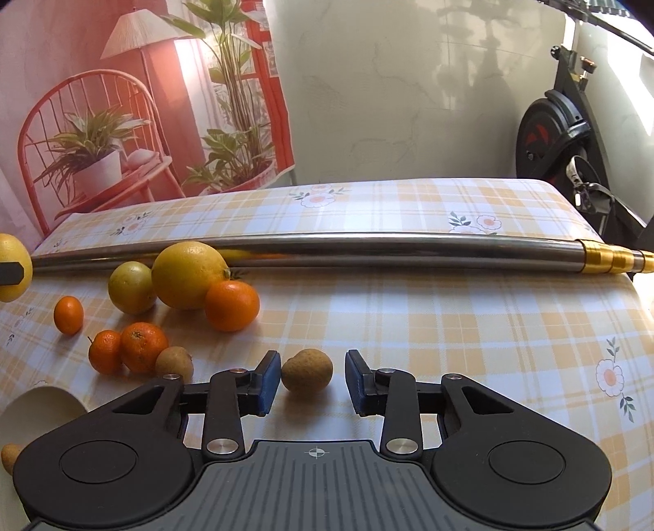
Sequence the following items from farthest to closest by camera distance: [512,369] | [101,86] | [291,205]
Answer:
[101,86], [291,205], [512,369]

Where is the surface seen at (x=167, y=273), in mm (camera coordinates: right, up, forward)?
(-109, 10, 208)

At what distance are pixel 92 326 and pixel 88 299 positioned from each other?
5.1 cm

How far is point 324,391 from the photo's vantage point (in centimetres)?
17.1

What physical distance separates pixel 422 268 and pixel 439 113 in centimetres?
114.1

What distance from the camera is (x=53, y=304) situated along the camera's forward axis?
0.277m

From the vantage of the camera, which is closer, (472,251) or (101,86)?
(472,251)

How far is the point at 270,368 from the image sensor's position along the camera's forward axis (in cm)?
11.7

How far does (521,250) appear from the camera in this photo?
0.196m

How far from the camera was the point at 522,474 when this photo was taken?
41 mm

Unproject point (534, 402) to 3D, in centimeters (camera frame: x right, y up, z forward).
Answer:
(13.0, -6.9, 13.6)

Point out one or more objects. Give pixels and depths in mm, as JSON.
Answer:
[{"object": "metal pole", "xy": [368, 249], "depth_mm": 223}, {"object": "table", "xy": [436, 326], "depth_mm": 189}, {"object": "small brown round fruit", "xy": [307, 369], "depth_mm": 159}]

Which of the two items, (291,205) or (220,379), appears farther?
(291,205)

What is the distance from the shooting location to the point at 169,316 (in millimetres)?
235

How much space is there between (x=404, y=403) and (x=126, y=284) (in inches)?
9.06

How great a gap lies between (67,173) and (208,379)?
0.717 m

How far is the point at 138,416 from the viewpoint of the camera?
6.2cm

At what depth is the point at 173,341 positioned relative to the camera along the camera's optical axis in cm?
21.5
